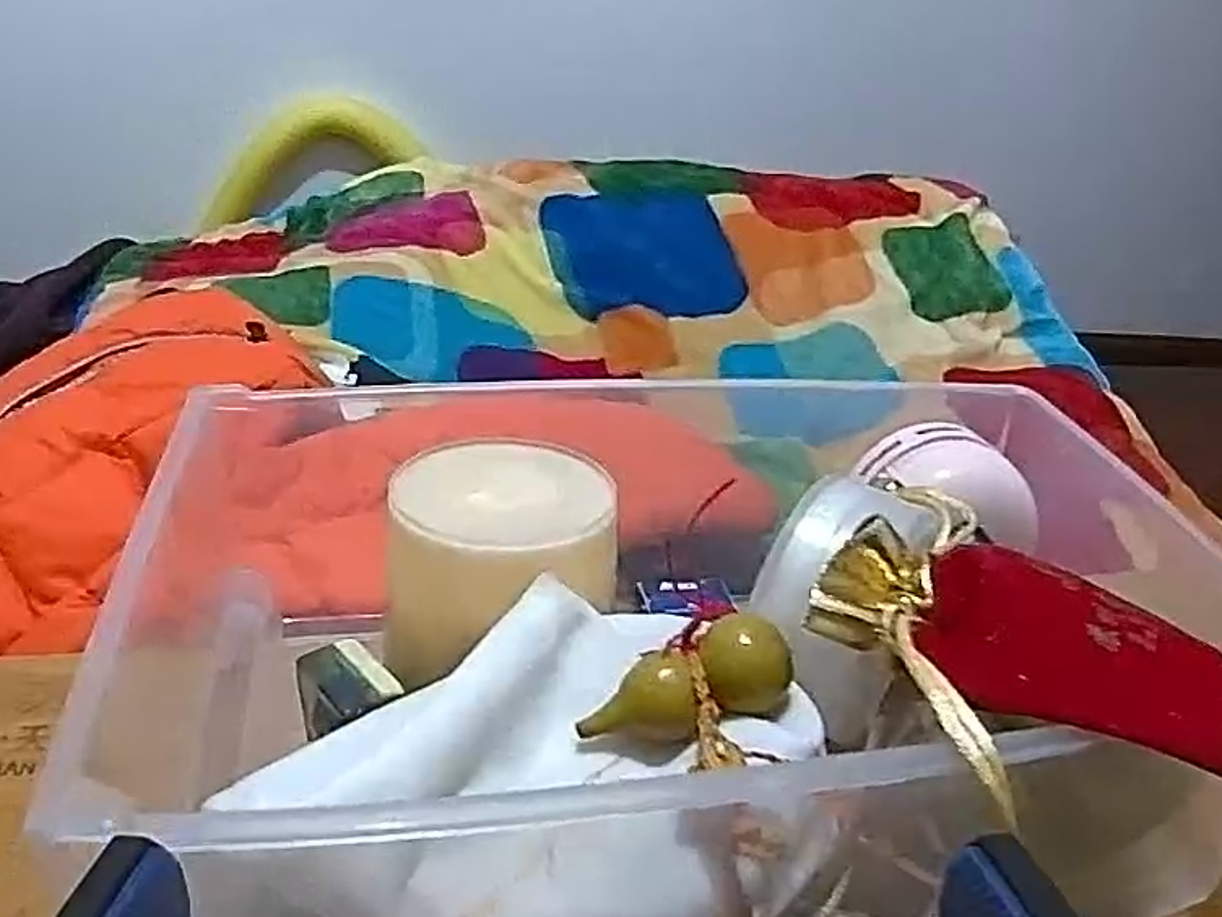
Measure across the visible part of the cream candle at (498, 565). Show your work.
Real span ≈ 5.1 cm
Opposite edges: (384, 565), (616, 565)
Apparent span = 616 - 384 = 232 px
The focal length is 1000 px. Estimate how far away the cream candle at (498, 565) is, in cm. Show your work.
Distance = focal length * real span / apparent span = 1000 * 5.1 / 232 = 22.0 cm
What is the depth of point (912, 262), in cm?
74.5
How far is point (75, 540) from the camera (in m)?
0.34
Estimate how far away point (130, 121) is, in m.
1.42
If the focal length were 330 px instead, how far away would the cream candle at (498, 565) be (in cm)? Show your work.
Distance = focal length * real span / apparent span = 330 * 5.1 / 232 = 7.3 cm
